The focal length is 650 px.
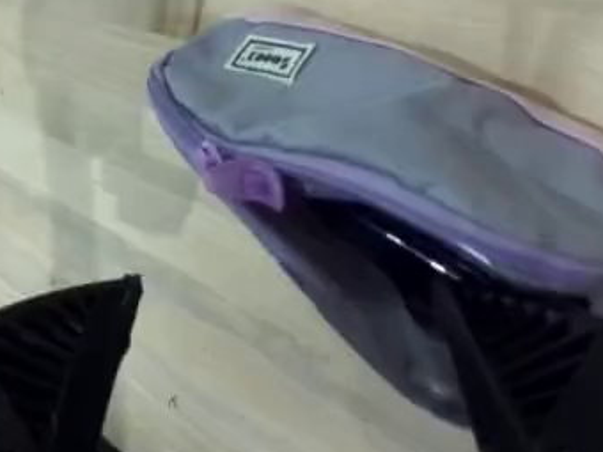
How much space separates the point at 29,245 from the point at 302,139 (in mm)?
365

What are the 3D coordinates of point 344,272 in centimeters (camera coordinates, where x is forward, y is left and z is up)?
(22.4, -1.5, -1.6)

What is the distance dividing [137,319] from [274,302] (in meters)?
0.123

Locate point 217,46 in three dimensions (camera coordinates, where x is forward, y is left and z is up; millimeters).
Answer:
(295, 39, 82)

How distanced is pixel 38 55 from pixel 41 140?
0.209ft

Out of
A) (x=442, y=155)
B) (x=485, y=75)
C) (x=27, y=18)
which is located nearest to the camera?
(x=442, y=155)

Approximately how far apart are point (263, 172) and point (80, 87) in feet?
0.916

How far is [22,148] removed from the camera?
50.6 centimetres

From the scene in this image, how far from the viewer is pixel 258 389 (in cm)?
37.1

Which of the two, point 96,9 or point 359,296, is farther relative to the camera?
point 96,9

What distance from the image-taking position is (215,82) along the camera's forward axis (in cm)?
27.2

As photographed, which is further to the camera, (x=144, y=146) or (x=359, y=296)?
(x=144, y=146)

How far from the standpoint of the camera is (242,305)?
0.374 metres

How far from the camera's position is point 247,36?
0.292 meters

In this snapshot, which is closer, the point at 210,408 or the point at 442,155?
the point at 442,155

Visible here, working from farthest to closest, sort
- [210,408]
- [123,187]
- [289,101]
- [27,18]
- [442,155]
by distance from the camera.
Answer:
[27,18] → [123,187] → [210,408] → [289,101] → [442,155]

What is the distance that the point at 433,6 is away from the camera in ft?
0.943

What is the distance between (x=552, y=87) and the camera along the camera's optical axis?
0.852ft

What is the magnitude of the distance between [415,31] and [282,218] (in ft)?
0.392

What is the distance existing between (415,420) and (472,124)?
0.493 ft

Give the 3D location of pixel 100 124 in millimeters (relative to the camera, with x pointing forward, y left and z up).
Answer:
(442, 138, 69)

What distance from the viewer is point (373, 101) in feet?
0.773

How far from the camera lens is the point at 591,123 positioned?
25.2 cm
